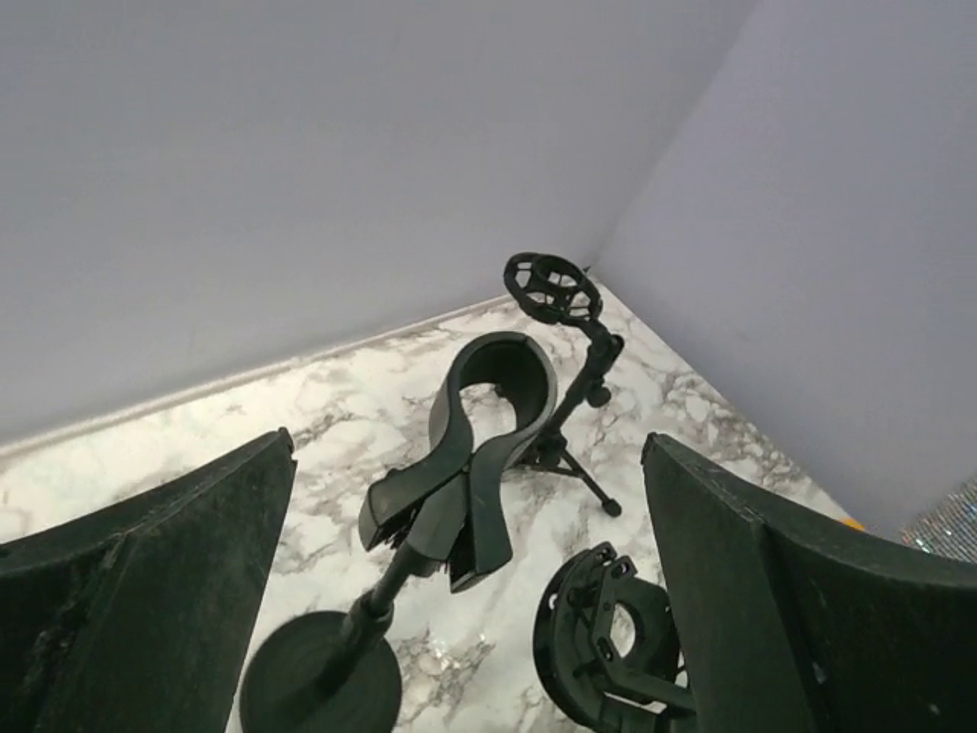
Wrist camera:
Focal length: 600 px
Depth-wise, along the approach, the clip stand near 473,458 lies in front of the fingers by 3.2 cm.
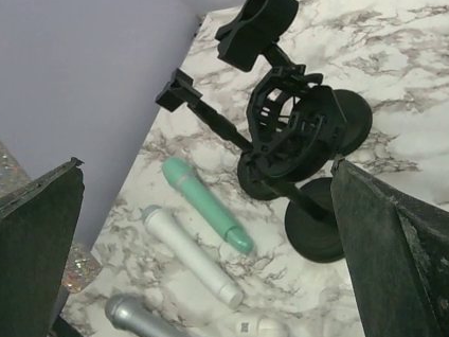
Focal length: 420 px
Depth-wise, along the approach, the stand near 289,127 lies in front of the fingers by 12.8 cm.
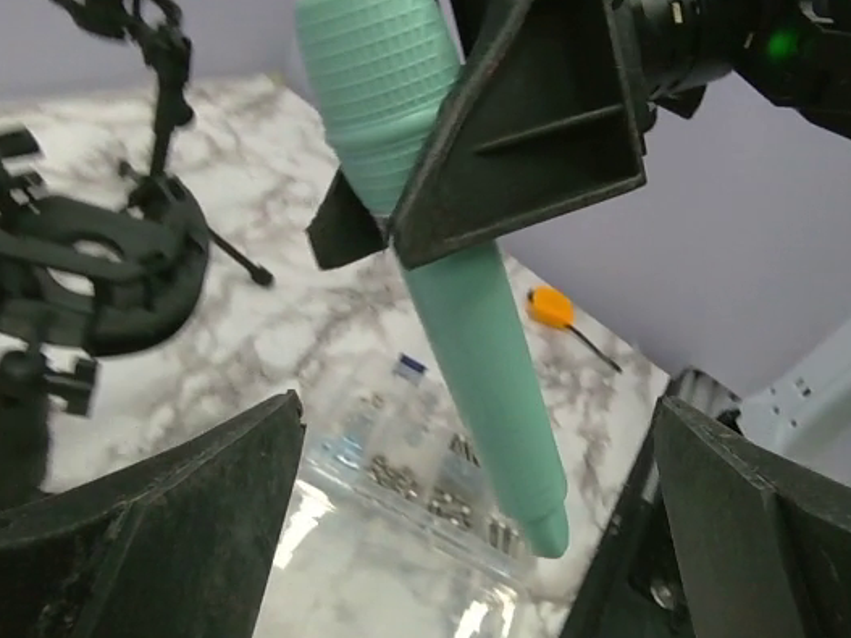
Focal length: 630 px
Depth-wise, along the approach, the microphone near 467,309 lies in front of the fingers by 5.8 cm.
